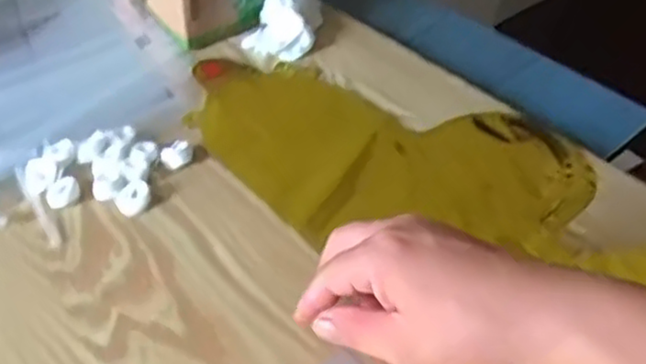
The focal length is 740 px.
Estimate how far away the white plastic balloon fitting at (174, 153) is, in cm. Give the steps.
Edge pixels: (159, 154), (193, 154)
True span ≈ 2.4 cm
Span in the image = 193 - 159 = 34 px
Depth = focal length * true span / span in the image = 740 * 2.4 / 34 = 52.2 cm
